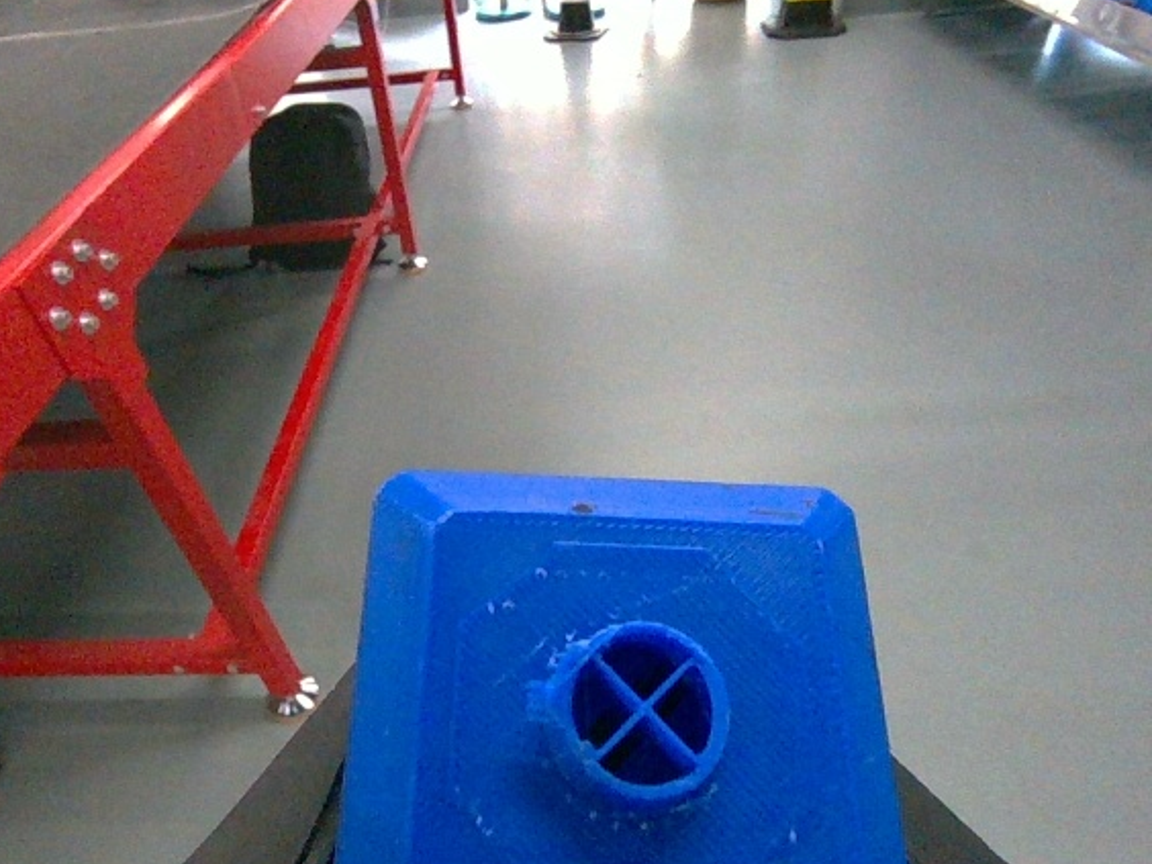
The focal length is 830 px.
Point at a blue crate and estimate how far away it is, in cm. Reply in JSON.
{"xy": [617, 746], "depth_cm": 6.3}
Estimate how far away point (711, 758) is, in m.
0.062
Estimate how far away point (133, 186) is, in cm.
84.9
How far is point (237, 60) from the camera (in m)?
1.119
